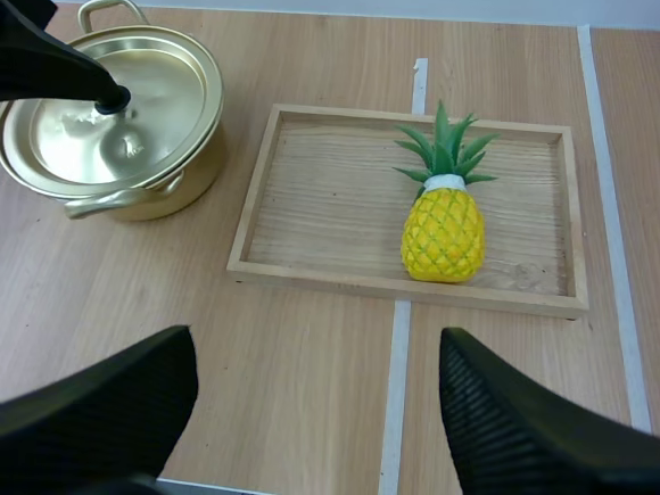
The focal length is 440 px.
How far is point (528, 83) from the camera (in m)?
0.423
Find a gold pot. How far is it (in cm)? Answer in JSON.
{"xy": [134, 164], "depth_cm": 31.6}
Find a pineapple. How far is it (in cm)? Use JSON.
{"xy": [444, 236], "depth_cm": 28.8}
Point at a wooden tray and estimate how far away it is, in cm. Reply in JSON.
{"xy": [327, 201], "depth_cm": 36.7}
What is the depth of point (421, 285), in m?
0.318
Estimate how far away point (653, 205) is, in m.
0.362
